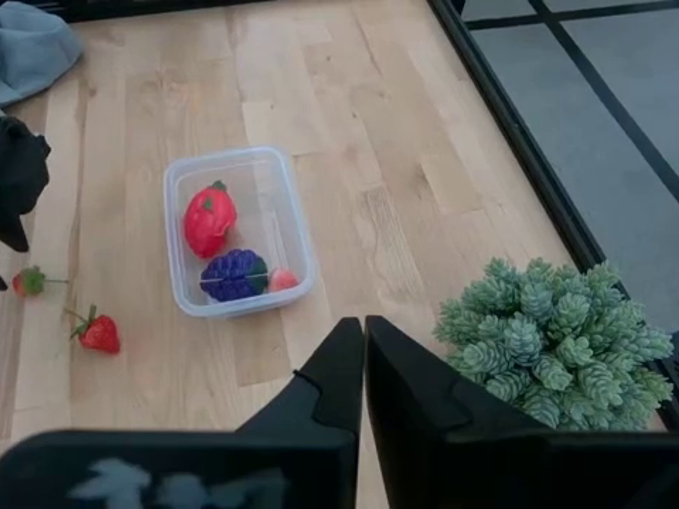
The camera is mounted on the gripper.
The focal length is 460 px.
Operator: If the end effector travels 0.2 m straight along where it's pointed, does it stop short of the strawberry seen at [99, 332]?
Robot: yes
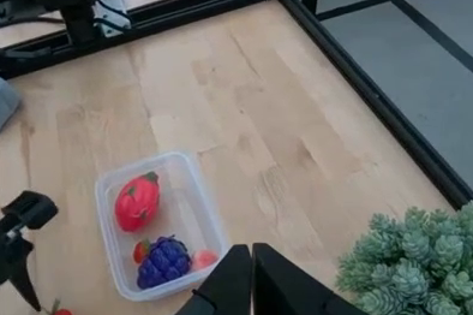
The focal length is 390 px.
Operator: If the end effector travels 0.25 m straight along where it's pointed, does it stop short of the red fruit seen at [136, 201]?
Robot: yes
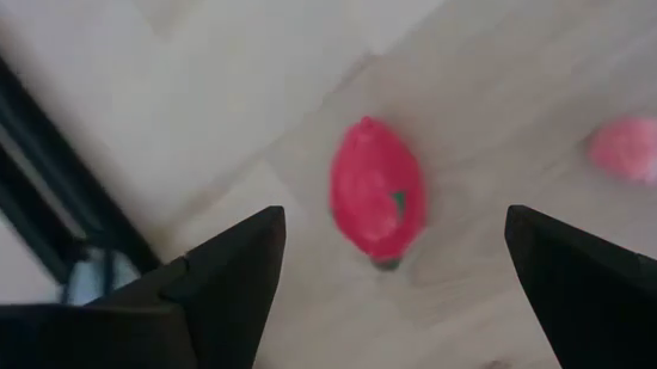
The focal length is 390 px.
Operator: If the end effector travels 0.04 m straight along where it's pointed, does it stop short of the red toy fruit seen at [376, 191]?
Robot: yes
